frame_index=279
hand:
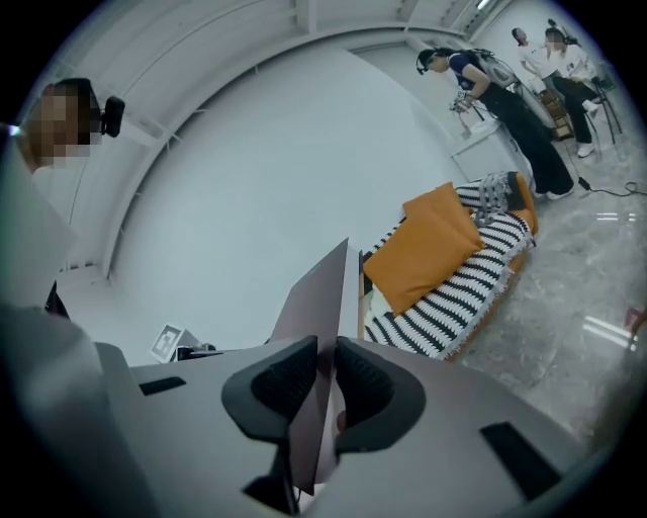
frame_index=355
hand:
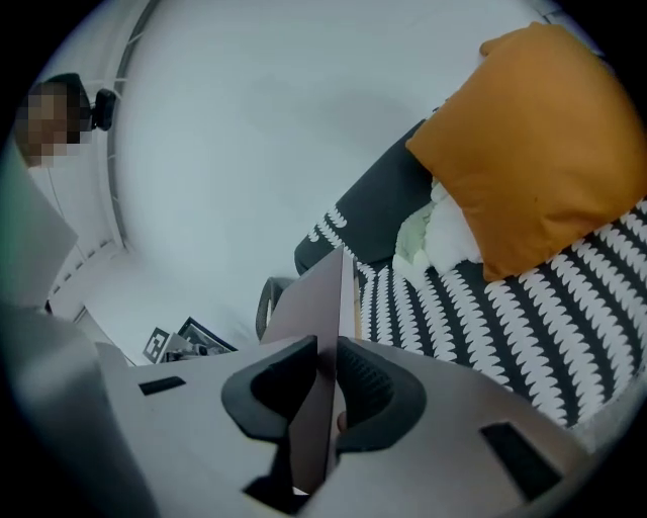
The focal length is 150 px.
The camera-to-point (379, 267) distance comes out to 595 millimetres.
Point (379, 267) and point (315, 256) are 275 millimetres apart.
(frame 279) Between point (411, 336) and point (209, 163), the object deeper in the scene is point (209, 163).
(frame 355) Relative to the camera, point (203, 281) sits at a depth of 1106 millimetres.
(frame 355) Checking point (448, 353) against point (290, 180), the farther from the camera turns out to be point (290, 180).
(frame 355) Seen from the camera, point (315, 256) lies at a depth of 671 millimetres.
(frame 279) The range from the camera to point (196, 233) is 1052 millimetres.
